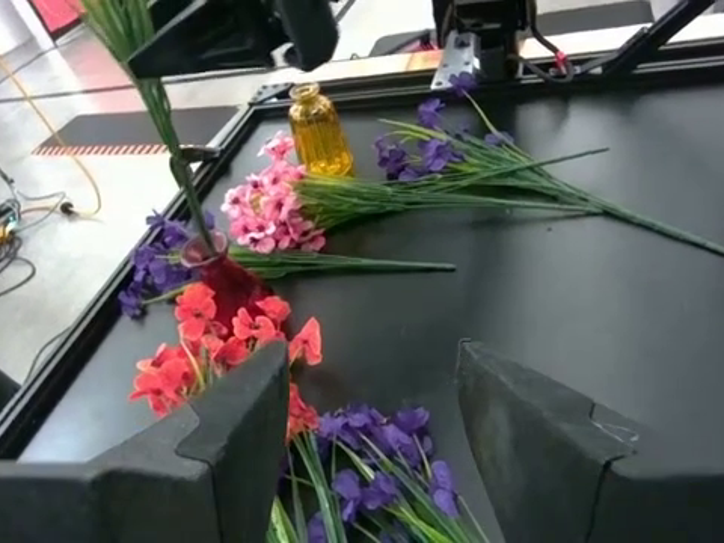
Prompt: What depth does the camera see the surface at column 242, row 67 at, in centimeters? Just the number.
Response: 28.0

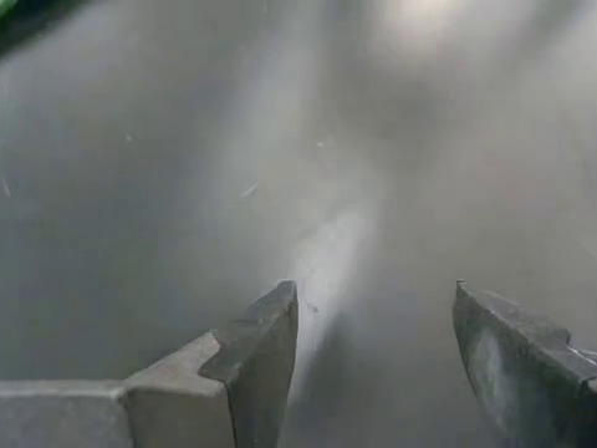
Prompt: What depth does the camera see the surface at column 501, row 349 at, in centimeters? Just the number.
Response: 7.5

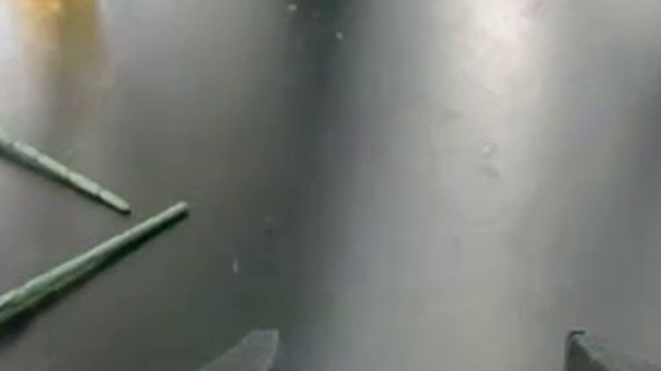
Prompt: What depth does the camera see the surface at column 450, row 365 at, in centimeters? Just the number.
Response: 28.6

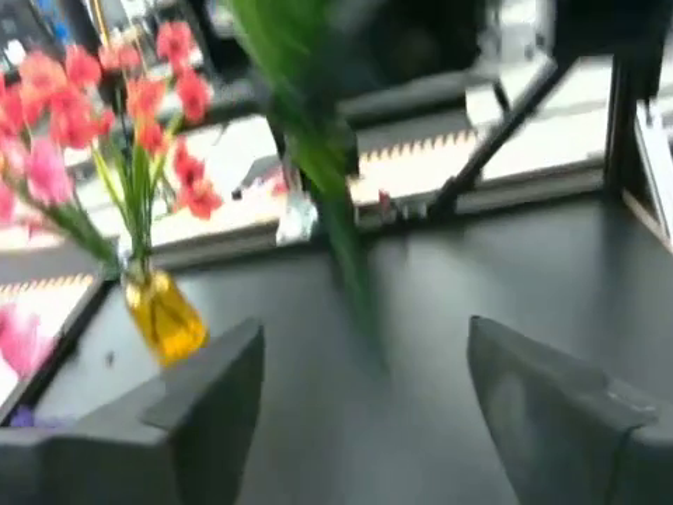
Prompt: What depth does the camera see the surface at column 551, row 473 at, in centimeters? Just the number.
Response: 7.3

